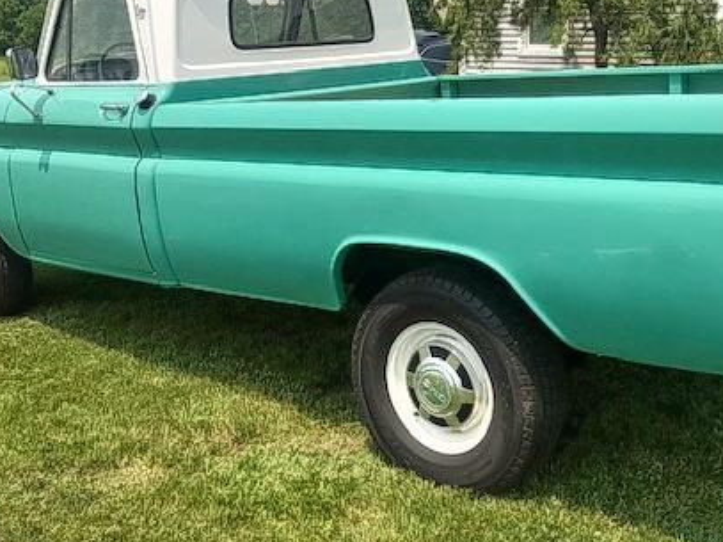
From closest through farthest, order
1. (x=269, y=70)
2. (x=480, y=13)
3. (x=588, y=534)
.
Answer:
1. (x=588, y=534)
2. (x=269, y=70)
3. (x=480, y=13)

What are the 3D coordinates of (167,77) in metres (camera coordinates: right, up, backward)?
(-0.82, 0.82, -4.17)

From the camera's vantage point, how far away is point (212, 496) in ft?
11.5

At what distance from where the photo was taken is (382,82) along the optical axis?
16.7ft

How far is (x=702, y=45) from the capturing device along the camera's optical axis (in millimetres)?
11519

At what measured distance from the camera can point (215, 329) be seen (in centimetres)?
522

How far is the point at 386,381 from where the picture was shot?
355 centimetres

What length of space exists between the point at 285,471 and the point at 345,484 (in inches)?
9.9

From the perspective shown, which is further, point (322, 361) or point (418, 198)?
point (322, 361)

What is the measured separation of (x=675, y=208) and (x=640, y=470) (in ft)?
4.24

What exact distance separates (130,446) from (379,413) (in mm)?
1027

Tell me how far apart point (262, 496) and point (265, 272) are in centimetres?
81

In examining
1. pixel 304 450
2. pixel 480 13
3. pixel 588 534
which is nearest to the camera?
pixel 588 534

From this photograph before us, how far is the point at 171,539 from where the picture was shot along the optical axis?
3271 mm

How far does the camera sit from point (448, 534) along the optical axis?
317 centimetres

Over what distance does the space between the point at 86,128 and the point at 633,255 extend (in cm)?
258

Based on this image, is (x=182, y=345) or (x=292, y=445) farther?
(x=182, y=345)

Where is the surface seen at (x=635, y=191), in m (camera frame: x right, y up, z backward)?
(0.75, 0.22, -2.68)

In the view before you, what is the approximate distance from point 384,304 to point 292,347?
156cm

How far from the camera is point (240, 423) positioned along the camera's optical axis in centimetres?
409

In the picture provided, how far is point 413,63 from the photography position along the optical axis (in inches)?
213

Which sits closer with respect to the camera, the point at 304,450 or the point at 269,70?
the point at 304,450

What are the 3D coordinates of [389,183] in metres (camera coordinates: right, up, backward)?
(0.09, 0.28, -3.22)
